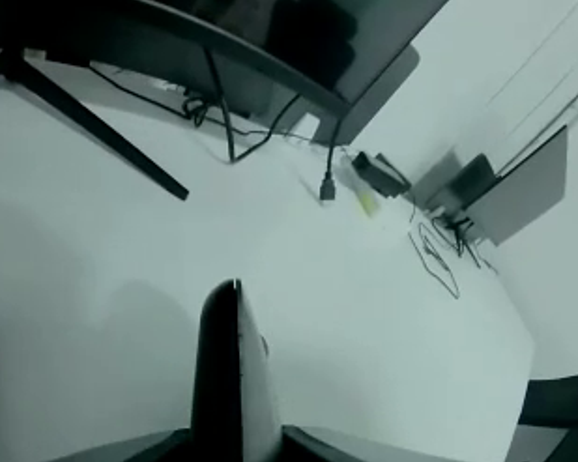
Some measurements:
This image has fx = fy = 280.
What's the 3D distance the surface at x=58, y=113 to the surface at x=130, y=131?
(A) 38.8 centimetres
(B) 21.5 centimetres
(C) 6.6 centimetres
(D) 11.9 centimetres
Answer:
C
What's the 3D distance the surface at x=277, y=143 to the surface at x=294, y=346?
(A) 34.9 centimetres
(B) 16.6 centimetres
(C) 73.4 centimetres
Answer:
A
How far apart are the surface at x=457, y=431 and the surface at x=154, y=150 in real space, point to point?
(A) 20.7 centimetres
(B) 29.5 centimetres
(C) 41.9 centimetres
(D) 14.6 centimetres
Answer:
C
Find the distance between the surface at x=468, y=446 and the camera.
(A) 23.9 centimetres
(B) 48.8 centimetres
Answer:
A
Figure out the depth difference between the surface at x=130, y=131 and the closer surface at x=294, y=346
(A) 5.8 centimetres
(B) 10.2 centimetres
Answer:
A
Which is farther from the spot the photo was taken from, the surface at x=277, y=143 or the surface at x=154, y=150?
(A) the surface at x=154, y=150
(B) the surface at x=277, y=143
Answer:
B
